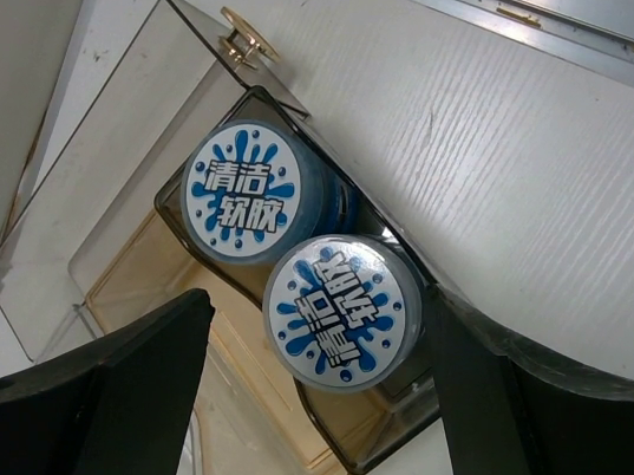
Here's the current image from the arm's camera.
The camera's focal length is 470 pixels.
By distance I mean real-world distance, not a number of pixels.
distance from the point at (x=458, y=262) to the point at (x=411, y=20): 13 cm
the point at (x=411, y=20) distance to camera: 25 cm
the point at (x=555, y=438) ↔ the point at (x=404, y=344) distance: 11 cm
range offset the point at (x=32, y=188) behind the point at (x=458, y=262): 17 cm
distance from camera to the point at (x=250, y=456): 30 cm
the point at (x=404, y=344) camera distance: 17 cm
